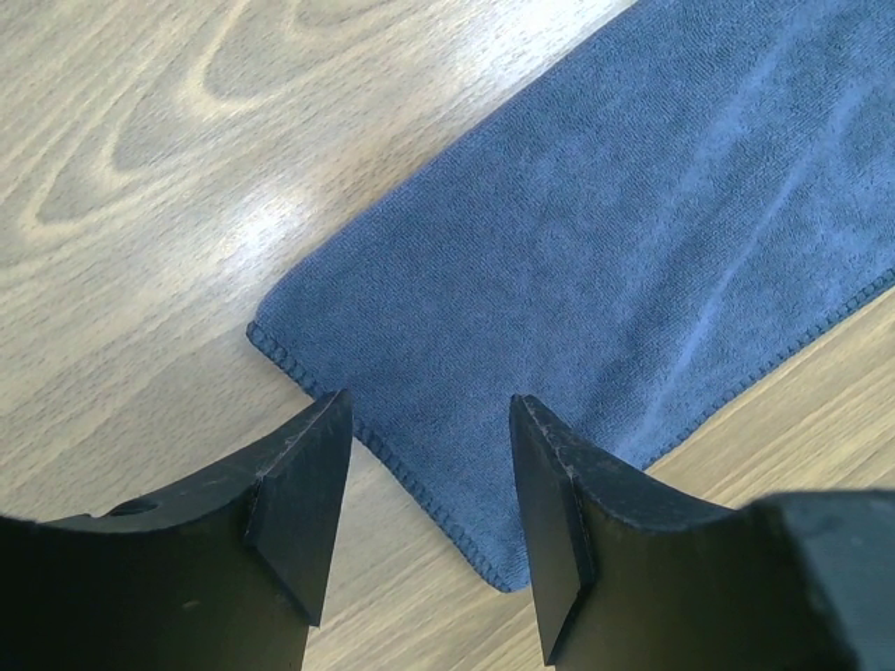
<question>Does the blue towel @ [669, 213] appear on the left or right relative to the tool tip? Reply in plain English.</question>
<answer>Right, I think.</answer>
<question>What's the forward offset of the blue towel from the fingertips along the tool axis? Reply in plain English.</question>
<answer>About 72 millimetres along the axis.</answer>
